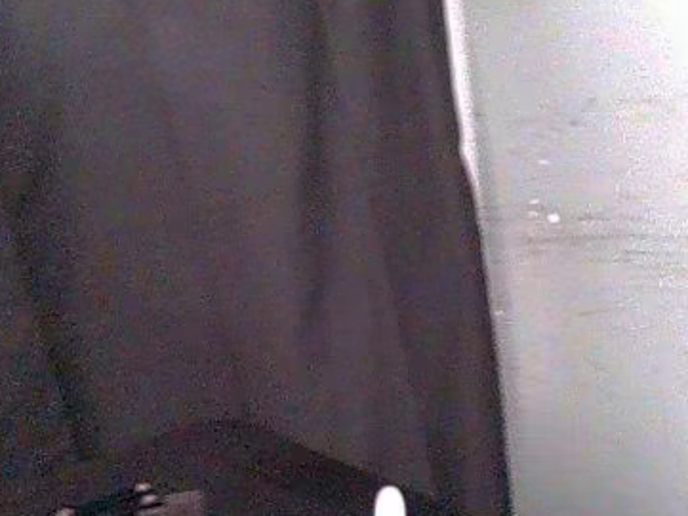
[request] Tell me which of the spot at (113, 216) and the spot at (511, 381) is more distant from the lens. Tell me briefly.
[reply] The spot at (511, 381) is further away.
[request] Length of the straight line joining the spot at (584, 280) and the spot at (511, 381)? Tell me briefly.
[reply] ~17.0 centimetres
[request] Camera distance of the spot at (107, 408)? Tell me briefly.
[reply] It's 79.1 centimetres away.
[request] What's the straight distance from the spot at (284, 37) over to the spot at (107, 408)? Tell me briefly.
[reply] 43.9 centimetres
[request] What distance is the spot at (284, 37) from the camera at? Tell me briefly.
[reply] I'd estimate 81.7 centimetres.
